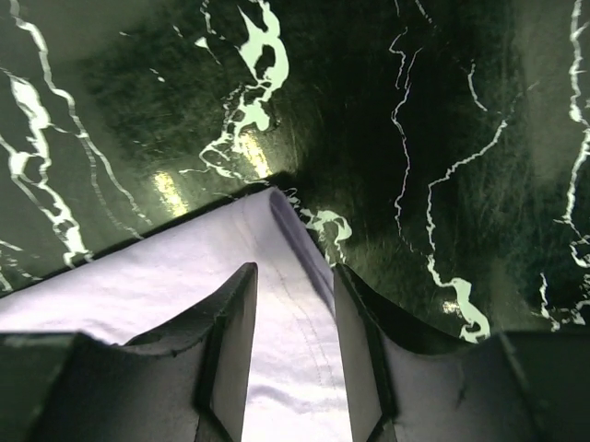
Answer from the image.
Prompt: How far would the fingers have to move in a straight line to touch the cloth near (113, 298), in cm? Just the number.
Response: 11.7

